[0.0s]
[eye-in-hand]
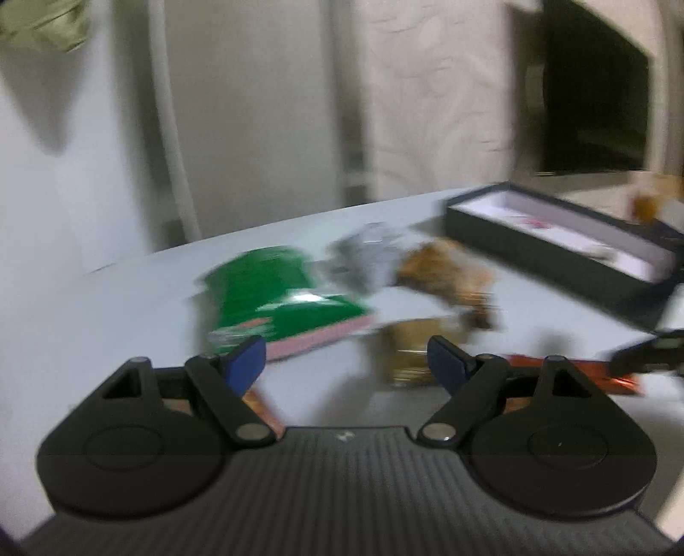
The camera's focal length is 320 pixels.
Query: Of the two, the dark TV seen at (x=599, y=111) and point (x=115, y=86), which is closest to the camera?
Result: Point (x=115, y=86).
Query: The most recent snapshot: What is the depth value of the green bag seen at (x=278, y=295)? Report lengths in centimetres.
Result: 19.8 cm.
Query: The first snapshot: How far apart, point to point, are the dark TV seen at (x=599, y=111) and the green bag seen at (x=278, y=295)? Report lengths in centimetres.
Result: 101.7 cm.
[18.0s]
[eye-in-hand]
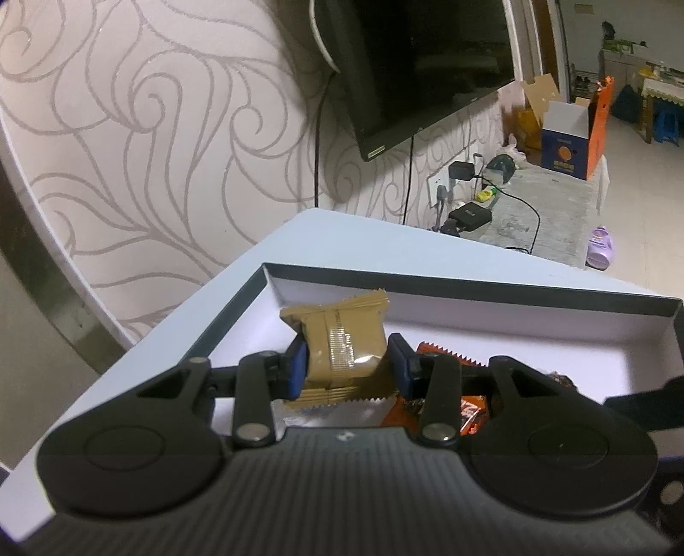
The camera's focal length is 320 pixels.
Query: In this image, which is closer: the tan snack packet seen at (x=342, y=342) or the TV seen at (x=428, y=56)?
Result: The tan snack packet.
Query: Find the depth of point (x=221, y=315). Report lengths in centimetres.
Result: 20.6 cm.
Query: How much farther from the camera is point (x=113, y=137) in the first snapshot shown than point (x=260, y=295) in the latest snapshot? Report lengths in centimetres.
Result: 17.9 cm.
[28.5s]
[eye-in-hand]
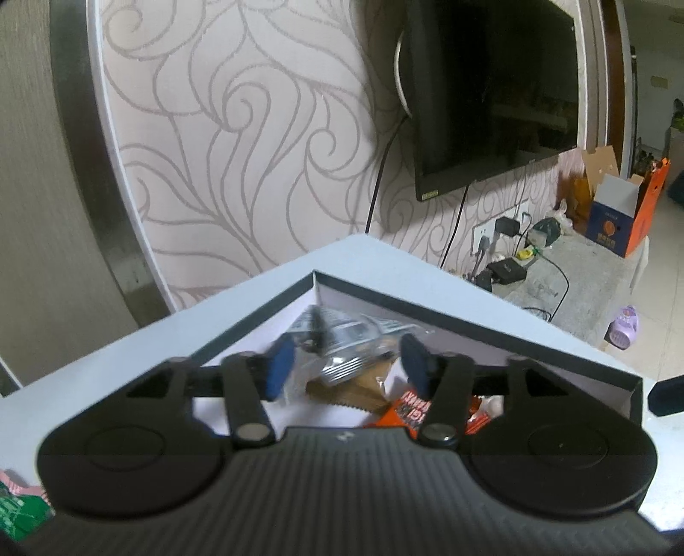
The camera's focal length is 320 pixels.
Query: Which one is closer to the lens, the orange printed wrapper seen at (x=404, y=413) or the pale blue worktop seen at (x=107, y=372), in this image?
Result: The orange printed wrapper.
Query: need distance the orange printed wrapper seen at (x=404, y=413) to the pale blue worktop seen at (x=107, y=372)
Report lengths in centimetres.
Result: 29.9 cm.
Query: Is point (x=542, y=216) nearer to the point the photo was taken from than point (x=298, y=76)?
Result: Nope.
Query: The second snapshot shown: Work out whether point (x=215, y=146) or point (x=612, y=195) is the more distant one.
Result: Point (x=612, y=195).
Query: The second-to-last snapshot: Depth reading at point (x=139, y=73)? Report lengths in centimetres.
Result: 27.6 cm.
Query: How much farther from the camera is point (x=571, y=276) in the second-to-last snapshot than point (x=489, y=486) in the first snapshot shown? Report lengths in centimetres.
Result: 16.1 cm.
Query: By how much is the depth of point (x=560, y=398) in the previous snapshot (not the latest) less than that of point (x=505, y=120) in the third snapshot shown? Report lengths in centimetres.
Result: 54.6 cm.
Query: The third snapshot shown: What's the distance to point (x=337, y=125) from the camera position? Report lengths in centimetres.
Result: 49.2 cm.
